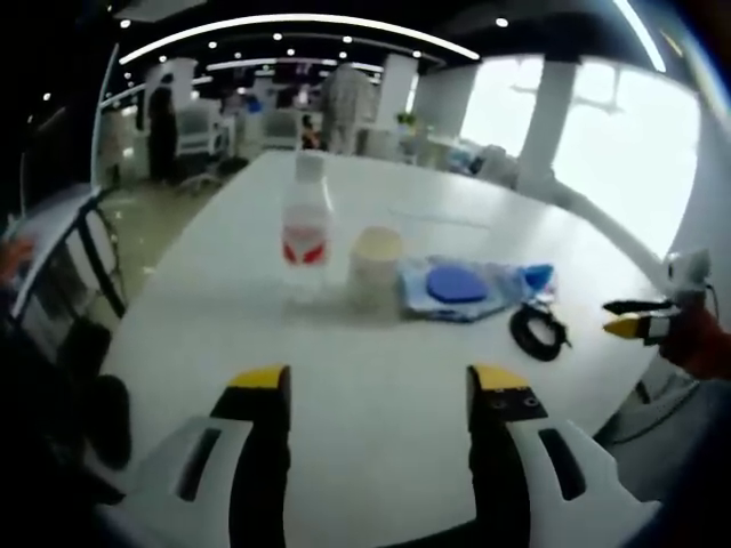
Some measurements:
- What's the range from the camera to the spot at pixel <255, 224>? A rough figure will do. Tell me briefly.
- Maybe 0.41 m.
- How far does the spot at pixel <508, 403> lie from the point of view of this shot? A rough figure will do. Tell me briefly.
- 0.06 m.
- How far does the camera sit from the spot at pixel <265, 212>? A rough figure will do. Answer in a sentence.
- It's about 0.45 m away.
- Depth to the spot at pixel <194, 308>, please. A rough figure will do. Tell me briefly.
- About 0.23 m.
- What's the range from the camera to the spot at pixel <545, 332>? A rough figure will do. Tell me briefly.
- About 0.32 m from the camera.
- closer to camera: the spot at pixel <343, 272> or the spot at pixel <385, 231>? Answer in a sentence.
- Pretty sure it's the spot at pixel <385, 231>.
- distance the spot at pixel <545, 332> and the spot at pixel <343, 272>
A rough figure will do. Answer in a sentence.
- I'd say 0.34 m.
